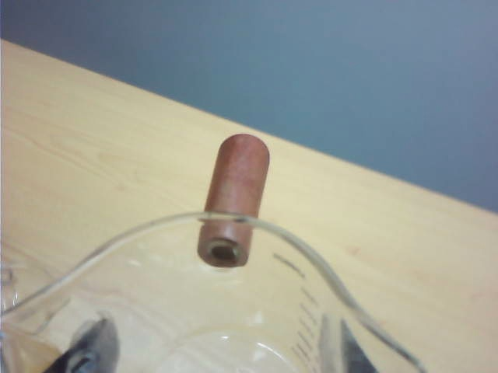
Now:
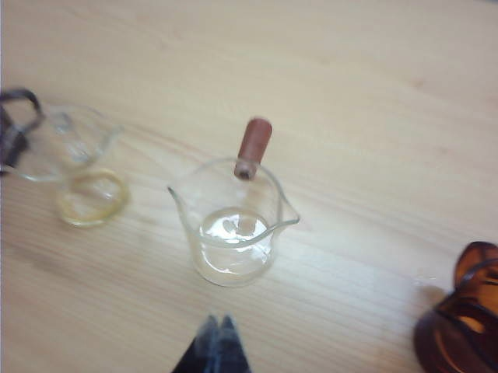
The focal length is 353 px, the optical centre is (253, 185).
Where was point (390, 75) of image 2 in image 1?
[330, 240]
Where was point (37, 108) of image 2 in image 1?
out of view
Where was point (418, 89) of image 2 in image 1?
[354, 257]
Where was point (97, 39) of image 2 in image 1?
[53, 171]
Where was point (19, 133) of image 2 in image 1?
out of view
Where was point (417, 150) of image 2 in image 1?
[358, 321]
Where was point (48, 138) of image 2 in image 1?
out of view
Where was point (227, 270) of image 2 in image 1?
out of view
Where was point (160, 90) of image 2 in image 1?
[112, 234]
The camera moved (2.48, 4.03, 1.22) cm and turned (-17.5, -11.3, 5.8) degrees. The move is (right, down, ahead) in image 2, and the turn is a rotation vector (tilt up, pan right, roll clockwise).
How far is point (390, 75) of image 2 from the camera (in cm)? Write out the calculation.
Match in image 1: (330, 240)
Lens distortion: small
Corrected for the turn = (330, 240) rotated by (17.5, 11.3, -5.8) degrees = (408, 119)
Disparity in y = 119 − 75 = 44 px
Pixels from centre = 119 − 185 = -66 px
Depth = (focal length × move down − pixels from centre × move ahead) ÷ disparity = (353 × 4.03 − (-66) × 1.22) ÷ 44 = (1422.59 − (-80.52)) ÷ 44 = 1503.11 ÷ 44 = 34.2 cm
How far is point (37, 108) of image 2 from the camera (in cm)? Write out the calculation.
Match in image 1: out of view, so can't triangulate
Depth by eye ≈ 27.6 cm
